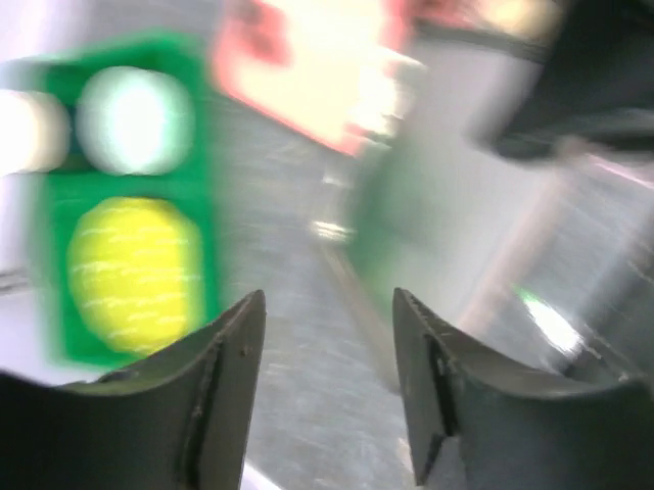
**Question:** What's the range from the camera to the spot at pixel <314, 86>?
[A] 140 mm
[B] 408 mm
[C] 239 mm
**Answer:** B

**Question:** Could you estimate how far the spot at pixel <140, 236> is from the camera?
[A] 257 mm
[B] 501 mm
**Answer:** B

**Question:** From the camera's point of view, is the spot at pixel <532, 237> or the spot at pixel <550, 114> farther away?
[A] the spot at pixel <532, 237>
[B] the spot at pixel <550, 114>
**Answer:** A

